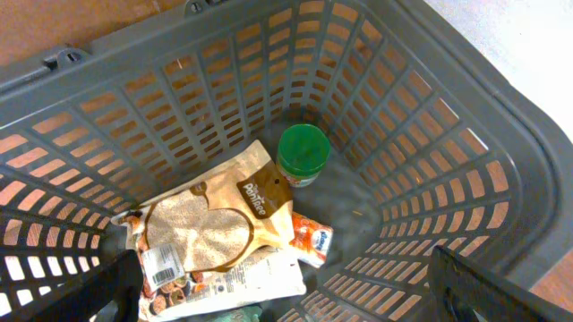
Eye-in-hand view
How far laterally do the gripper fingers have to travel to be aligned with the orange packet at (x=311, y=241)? right by 3.1 centimetres
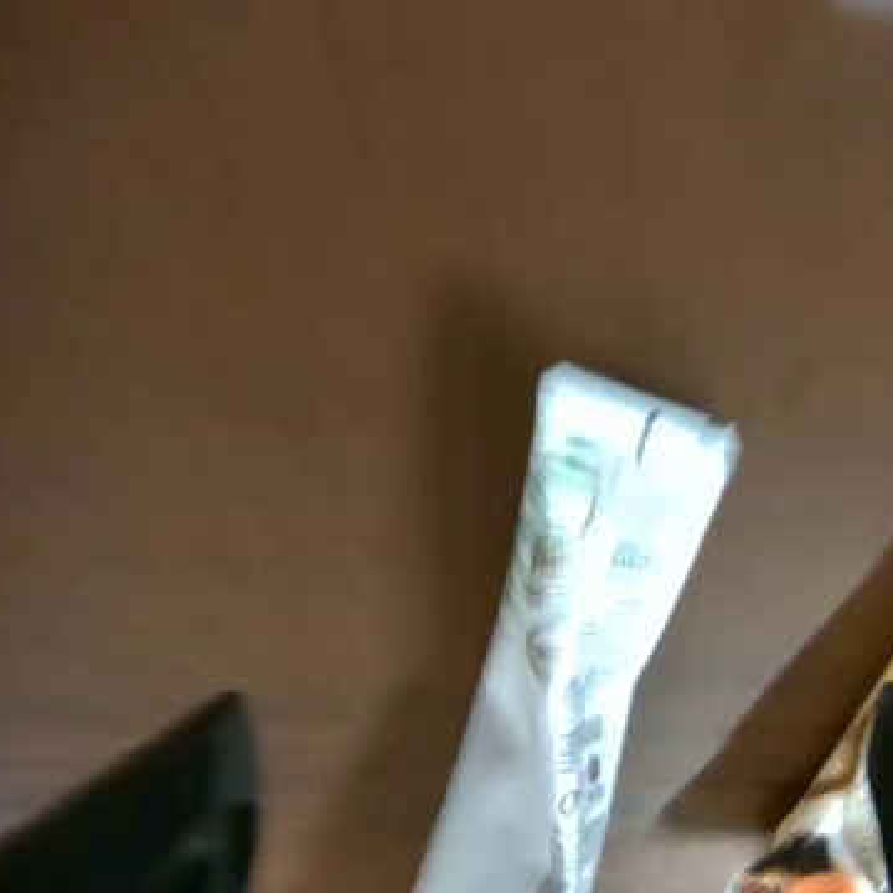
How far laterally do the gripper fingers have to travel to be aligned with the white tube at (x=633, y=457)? right by 2.0 centimetres
